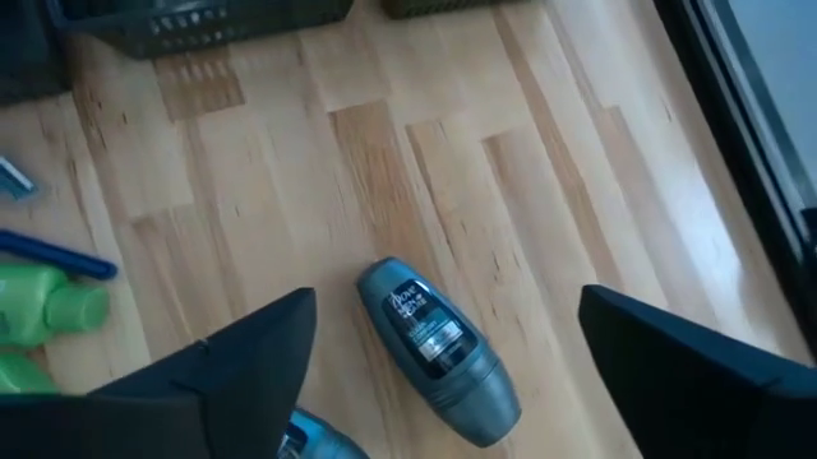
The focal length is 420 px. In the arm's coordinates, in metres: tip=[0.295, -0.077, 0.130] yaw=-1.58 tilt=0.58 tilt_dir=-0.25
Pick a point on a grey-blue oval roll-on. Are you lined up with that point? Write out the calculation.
Grey-blue oval roll-on: pixel (438, 347)
Going straight down, the gripper lands at: (404, 307)
Offset right in the picture ≈ 0.016 m
Offset up in the picture ≈ -0.019 m
Picture right, in the arm's axes = (cos(yaw), sin(yaw)) = (cos(-1.58), sin(-1.58)) = (-0.009, -1.000)
Picture up, in the arm's axes = (-sin(yaw), cos(yaw)) = (1.000, -0.009)
Move = offset right * picture right + offset up * picture up = 0.016 * (-0.009, -1.000) + (-0.019) * (1.000, -0.009) = (-0.019, -0.016) m
Goal = tip + move = (0.295, -0.077) + (-0.019, -0.016) = (0.276, -0.093) m
Length of the move = sqrt((-0.019)^2 + (-0.016)^2) = 0.025 m
Lined up (within 0.02 m)? 0.025 >= 0.02, so no
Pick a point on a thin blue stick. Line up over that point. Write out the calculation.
Thin blue stick: pixel (58, 255)
Going straight down, the gripper lands at: (404, 307)
Offset right in the picture ≈ -0.171 m
Offset up in the picture ≈ 0.023 m
Picture right, in the arm's axes = (cos(yaw), sin(yaw)) = (cos(-1.58), sin(-1.58)) = (-0.009, -1.000)
Picture up, in the arm's axes = (-sin(yaw), cos(yaw)) = (1.000, -0.009)
Move = offset right * picture right + offset up * picture up = -0.171 * (-0.009, -1.000) + 0.023 * (1.000, -0.009) = (0.025, 0.171) m
Goal = tip + move = (0.295, -0.077) + (0.025, 0.171) = (0.320, 0.094) m
Length of the move = sqrt(0.025^2 + 0.171^2) = 0.173 m
Already lined up (within 0.02 m)? 0.173 >= 0.02, so no
